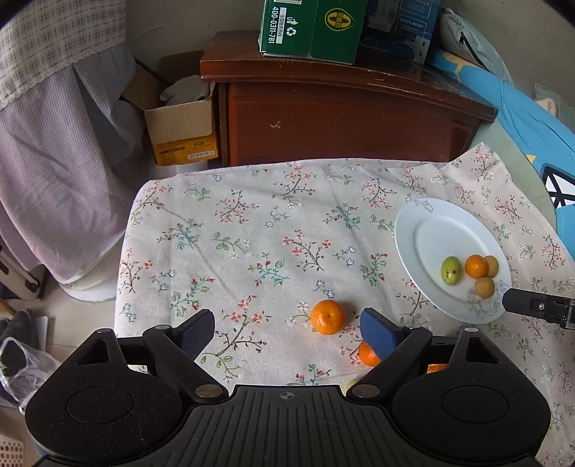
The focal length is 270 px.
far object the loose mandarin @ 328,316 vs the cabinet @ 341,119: The cabinet.
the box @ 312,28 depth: 22.9 cm.
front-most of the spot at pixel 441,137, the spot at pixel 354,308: The spot at pixel 354,308.
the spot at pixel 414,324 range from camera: 26.1 cm.
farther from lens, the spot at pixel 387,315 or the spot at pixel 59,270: The spot at pixel 59,270.
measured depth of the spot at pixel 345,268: 29.4 cm.
